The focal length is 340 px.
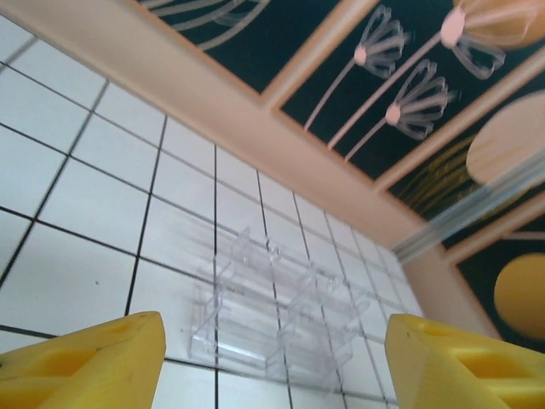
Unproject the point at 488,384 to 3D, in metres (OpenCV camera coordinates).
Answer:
(0.038, 0.031, 0.058)

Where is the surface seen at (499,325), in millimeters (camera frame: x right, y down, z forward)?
(505, 262, 736)

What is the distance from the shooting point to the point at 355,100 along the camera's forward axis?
644mm

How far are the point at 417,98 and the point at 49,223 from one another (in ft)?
2.115

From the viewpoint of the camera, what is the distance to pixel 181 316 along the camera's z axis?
1.140ft

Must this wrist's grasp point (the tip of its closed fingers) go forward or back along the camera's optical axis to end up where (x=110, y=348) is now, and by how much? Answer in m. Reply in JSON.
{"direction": "back", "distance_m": 0.024}

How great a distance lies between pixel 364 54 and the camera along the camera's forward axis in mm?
585

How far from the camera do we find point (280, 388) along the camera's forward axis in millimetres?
376

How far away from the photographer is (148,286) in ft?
1.124

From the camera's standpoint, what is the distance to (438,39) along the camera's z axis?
58.3cm

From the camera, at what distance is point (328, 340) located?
1.610ft

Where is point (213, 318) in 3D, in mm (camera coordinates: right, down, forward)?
(-63, 123, 371)

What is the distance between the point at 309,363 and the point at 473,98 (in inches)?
23.68

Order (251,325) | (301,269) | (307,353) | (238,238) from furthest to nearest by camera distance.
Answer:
(301,269) > (238,238) > (307,353) > (251,325)

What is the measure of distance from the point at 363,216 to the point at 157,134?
56.4 cm

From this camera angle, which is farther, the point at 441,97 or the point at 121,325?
the point at 441,97

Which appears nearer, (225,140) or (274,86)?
(274,86)

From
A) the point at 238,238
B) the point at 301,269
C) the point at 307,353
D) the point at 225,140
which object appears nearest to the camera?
the point at 307,353

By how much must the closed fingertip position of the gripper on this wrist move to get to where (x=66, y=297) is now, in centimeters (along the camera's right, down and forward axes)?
(-17.4, 4.3, 18.8)

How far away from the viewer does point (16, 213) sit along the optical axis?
29.7cm

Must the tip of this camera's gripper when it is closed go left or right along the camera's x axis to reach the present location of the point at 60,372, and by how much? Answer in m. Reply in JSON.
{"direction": "left", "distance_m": 0.047}

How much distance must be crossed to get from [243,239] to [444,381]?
0.442m

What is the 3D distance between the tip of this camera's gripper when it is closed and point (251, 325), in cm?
33.1

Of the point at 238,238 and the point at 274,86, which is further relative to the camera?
the point at 274,86

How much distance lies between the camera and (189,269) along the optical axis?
39.5cm

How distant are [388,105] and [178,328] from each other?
1.839 ft

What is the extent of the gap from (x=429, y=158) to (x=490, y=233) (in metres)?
0.264
